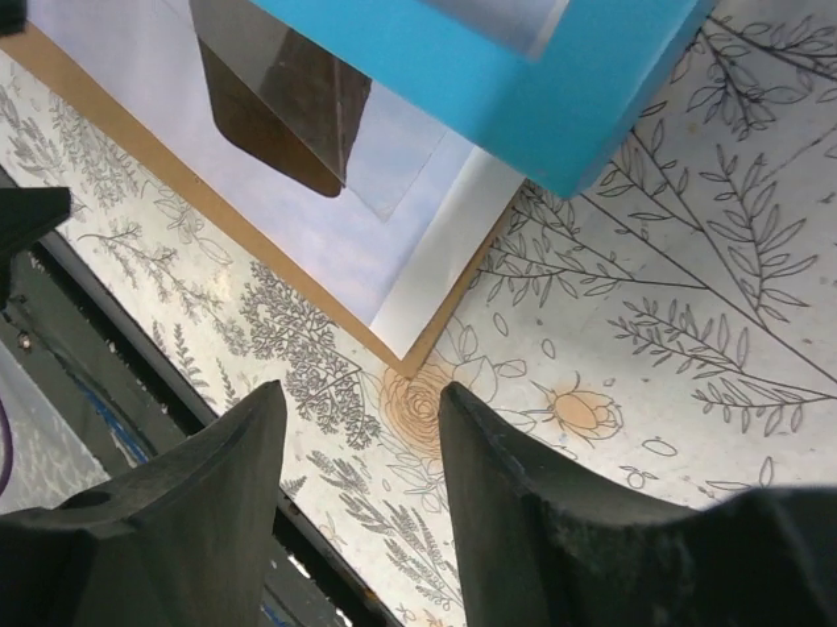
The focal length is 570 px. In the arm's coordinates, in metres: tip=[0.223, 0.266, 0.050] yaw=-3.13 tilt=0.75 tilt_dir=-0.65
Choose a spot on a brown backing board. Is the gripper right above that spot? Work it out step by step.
Brown backing board: at (34, 52)
Spot straight below the gripper: (446, 329)
Error right in the picture: about -0.215 m
Error up in the picture: about 0.083 m
Picture right, in the arm's axes = (cos(yaw), sin(yaw)) = (cos(-3.13), sin(-3.13)) = (-1.000, -0.012)
Picture up, in the arm's axes = (-sin(yaw), cos(yaw)) = (0.012, -1.000)
Move = error right * picture right + error up * picture up = -0.215 * (-1.000, -0.012) + 0.083 * (0.012, -1.000) = (0.216, -0.080) m
New position = tip + move = (0.223, 0.266) + (0.216, -0.080) = (0.439, 0.186) m
Length of the move = sqrt(0.216^2 + (-0.080)^2) = 0.230 m
Lined up (within 0.02 m)? 0.230 >= 0.02, so no
